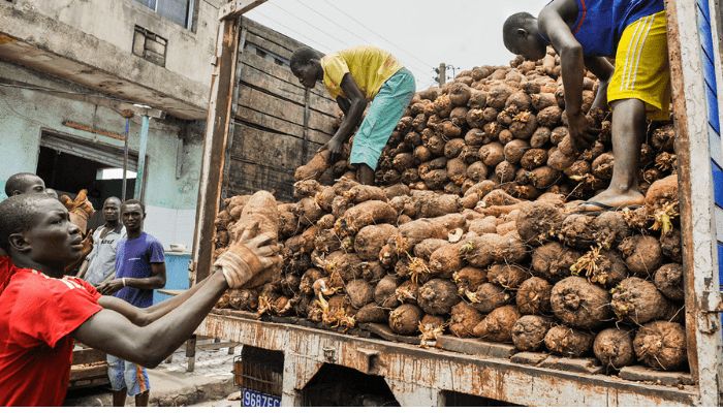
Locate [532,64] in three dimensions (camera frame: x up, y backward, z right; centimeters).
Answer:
(142, -504, 171)

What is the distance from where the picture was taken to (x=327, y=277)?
314 cm

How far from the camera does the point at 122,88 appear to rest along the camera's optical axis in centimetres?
1106

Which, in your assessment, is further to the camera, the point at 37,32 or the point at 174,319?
the point at 37,32

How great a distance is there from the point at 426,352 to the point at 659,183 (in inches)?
48.8

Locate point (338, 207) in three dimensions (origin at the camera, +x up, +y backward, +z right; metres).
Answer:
(0.00, -3.27, -0.15)

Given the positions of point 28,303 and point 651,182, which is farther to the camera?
point 651,182

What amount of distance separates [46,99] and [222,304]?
8.65 meters

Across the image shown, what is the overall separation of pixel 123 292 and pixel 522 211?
13.1 ft

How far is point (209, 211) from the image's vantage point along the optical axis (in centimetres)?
386

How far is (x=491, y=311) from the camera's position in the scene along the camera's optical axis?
2.47 meters

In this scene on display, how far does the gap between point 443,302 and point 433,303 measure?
0.17ft

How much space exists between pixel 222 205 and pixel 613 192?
2.83m

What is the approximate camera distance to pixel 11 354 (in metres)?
1.68

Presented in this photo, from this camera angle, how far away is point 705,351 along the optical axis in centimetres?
165

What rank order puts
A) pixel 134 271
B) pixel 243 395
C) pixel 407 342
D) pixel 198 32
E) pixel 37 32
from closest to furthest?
pixel 407 342 → pixel 243 395 → pixel 134 271 → pixel 37 32 → pixel 198 32

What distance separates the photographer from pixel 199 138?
1280cm

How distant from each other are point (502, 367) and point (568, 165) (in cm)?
191

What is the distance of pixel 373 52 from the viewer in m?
4.95

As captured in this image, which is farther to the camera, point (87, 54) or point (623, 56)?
point (87, 54)

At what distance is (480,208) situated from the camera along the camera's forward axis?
341cm

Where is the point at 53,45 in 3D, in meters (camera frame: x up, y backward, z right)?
(2.93, -9.16, -5.62)

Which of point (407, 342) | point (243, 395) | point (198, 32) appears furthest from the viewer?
point (198, 32)
